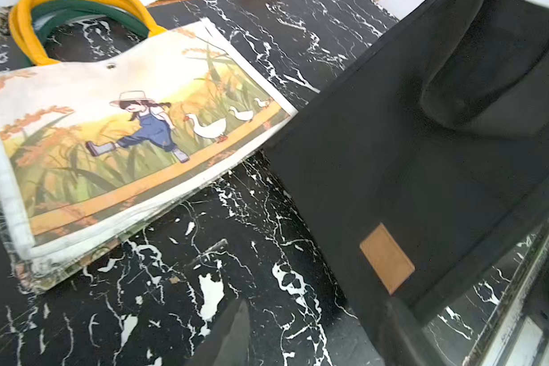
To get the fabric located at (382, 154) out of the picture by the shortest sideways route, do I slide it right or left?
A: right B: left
A: right
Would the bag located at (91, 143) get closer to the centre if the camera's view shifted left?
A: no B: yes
B: yes
